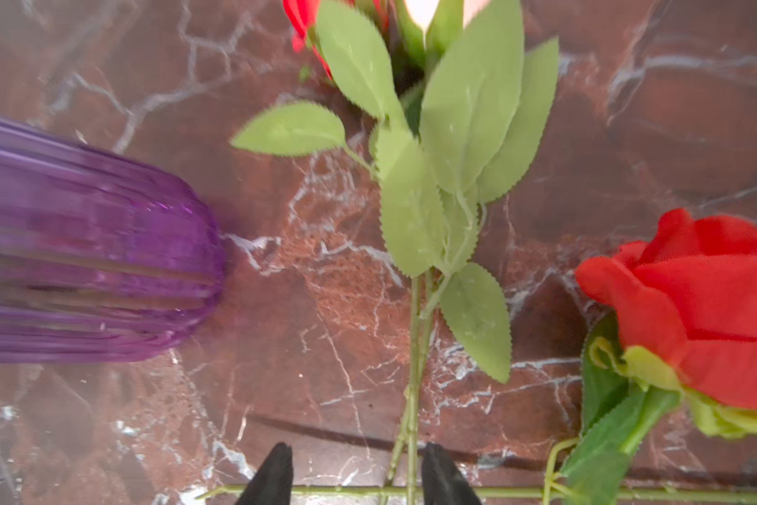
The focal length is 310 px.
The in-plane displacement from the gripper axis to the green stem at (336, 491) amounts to 0.8 centimetres to the left and 8.6 centimetres down.
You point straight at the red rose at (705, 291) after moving 10.5 centimetres to the right and 4.3 centimetres up.
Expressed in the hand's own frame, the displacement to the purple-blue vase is 10.5 centimetres to the left, 4.3 centimetres up and 5.0 centimetres forward.
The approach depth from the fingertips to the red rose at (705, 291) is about 1.8 centimetres.
